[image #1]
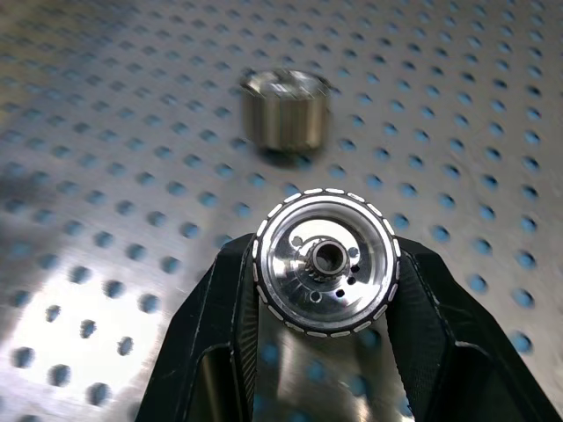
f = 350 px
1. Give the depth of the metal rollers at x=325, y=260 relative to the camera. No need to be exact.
about 0.09 m
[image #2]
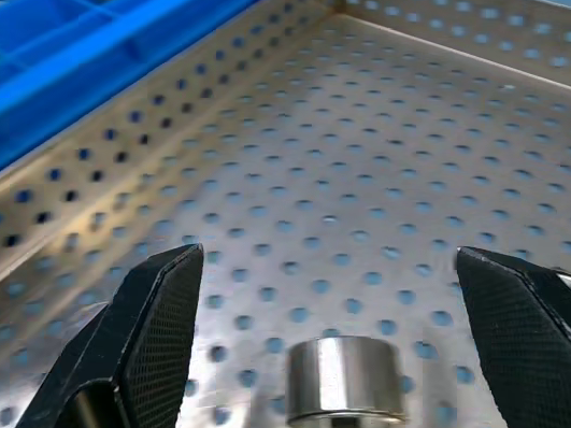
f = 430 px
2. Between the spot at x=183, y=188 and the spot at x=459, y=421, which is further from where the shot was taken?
the spot at x=183, y=188
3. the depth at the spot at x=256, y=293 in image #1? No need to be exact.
about 0.09 m
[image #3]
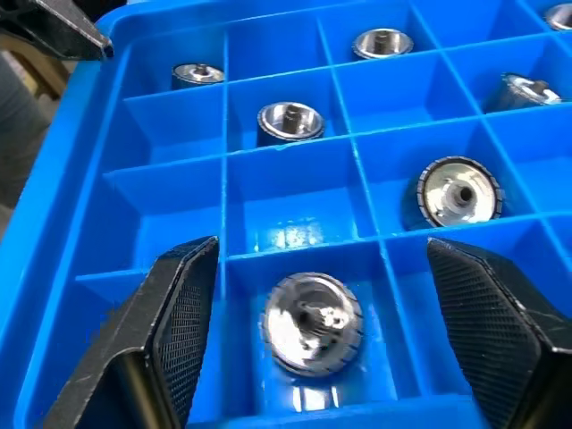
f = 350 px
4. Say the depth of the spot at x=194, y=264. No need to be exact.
about 0.08 m
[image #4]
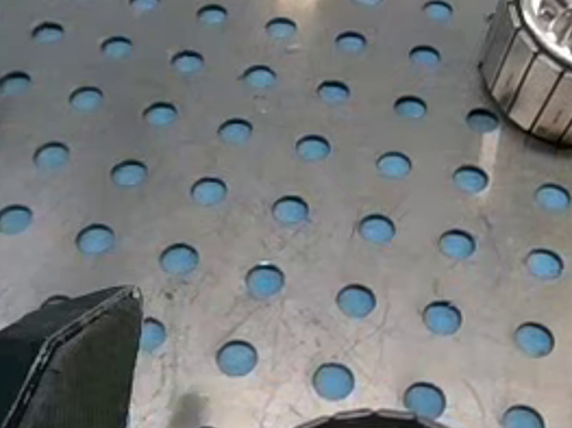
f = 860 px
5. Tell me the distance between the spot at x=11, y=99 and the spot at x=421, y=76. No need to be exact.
about 0.08 m
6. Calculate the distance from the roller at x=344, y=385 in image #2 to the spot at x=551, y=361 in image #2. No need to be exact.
about 0.07 m
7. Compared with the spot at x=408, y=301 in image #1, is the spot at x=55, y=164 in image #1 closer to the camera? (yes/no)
no
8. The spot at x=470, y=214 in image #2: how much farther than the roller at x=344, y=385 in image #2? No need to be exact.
about 0.07 m
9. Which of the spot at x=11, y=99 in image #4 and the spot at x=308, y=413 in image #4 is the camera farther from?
the spot at x=11, y=99 in image #4
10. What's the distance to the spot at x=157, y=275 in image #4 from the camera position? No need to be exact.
about 0.15 m
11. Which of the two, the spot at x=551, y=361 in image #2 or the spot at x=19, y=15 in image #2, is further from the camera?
the spot at x=19, y=15 in image #2
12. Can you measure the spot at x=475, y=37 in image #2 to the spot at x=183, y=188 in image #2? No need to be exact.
about 0.20 m
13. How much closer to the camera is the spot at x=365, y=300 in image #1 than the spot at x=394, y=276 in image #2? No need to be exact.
0.09 m
